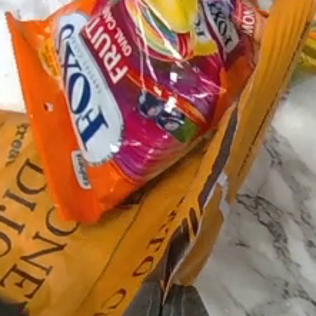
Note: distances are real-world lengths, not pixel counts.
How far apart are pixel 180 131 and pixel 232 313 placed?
103 mm

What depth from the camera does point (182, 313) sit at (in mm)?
113

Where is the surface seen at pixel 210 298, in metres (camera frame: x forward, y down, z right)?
(0.297, 0.075, 0.029)

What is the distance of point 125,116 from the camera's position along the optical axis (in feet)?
0.91

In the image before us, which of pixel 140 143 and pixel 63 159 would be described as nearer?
pixel 140 143

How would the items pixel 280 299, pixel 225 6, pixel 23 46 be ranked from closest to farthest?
1. pixel 225 6
2. pixel 280 299
3. pixel 23 46

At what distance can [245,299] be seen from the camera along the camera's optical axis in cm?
29.1

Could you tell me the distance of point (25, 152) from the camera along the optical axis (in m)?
0.31

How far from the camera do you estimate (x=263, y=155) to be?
29.8 cm

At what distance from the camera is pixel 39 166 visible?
30.4 centimetres

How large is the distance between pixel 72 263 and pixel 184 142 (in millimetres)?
80

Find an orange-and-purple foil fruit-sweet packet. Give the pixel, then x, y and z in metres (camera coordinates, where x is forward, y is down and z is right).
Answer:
(133, 79), at (0.275, -0.037, -0.011)

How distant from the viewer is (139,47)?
0.895ft

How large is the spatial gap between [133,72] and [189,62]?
0.03 metres

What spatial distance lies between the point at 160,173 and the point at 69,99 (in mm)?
64

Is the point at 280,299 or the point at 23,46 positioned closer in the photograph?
the point at 280,299

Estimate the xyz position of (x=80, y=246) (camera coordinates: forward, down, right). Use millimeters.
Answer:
(278, 44, -38)

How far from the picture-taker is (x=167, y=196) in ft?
0.93
